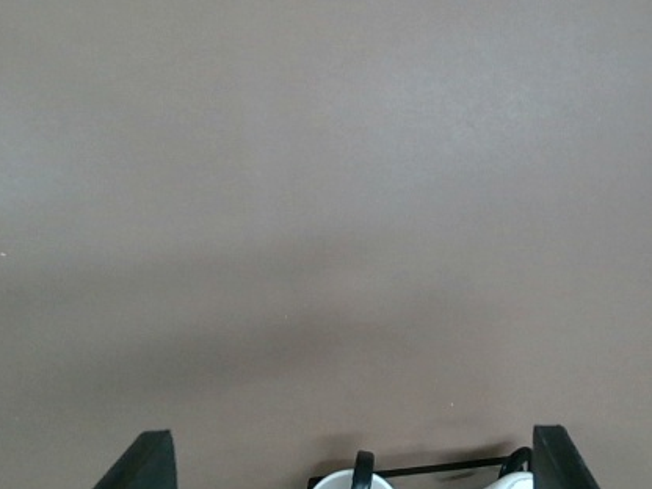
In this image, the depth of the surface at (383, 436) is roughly 25.1 inches.
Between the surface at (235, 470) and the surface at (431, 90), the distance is 17.4 inches.
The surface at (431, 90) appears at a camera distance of 23.2 inches.
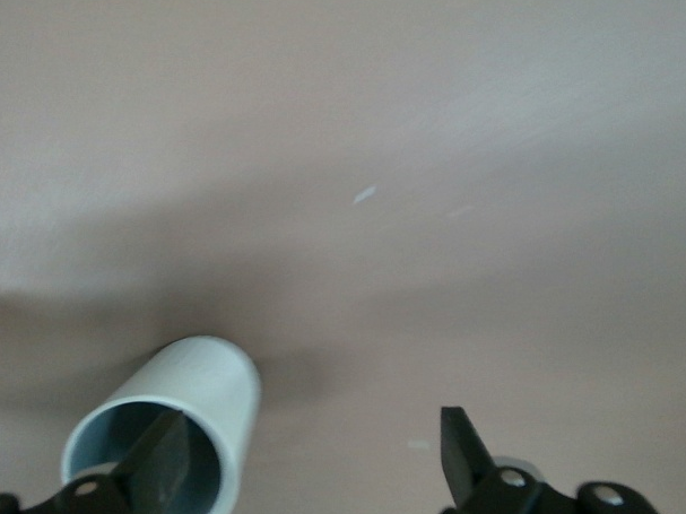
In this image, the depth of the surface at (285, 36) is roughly 10.7 inches.
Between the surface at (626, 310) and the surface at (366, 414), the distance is 7.7 inches.
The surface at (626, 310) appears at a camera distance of 11.9 inches.
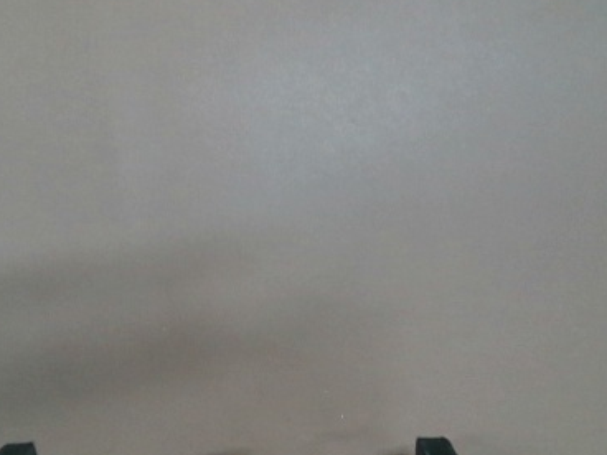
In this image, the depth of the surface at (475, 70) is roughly 24.0 inches.
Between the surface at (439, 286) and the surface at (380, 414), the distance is 5.5 inches.
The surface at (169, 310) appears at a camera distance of 24.0 inches.
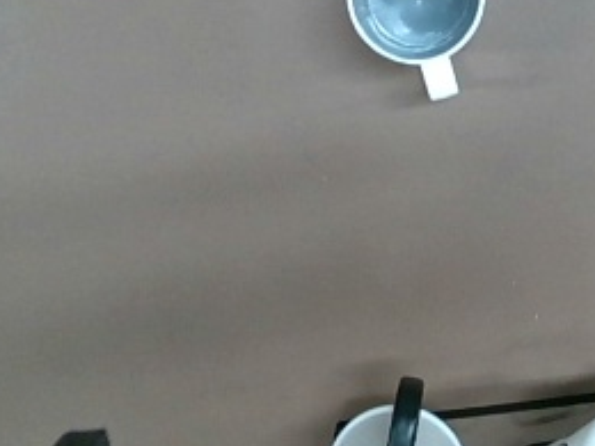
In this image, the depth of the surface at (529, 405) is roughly 25.8 inches.
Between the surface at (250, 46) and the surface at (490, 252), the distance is 8.9 inches.
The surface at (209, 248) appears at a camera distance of 26.4 inches.
